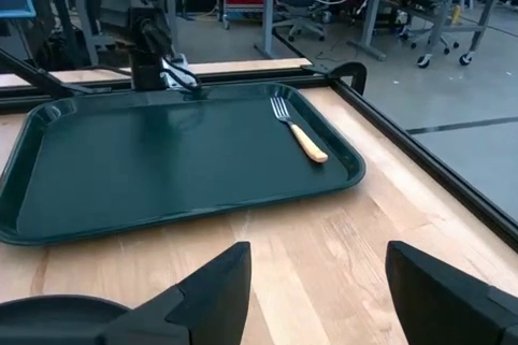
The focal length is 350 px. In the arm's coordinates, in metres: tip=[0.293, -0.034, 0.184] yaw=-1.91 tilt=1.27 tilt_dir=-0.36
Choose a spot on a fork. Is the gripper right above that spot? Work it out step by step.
Fork: at (315, 154)
Spot straight below the gripper: below the picture
Offset right in the picture ≈ 0.041 m
Offset up in the picture ≈ 0.346 m
Picture right, in the arm's axes = (cos(yaw), sin(yaw)) = (cos(-1.91), sin(-1.91)) = (-0.333, -0.943)
Picture up, in the arm's axes = (-sin(yaw), cos(yaw)) = (0.943, -0.333)
Move = offset right × picture right + offset up × picture up = 0.041 × (-0.333, -0.943) + 0.346 × (0.943, -0.333) = (0.313, -0.154) m
Goal = tip + move = (0.293, -0.034) + (0.313, -0.154) = (0.606, -0.188) m
Length of the move = √(0.313² + (-0.154)²) = 0.349 m
Lined up (within 0.02 m)? 0.349 ≥ 0.02, so no
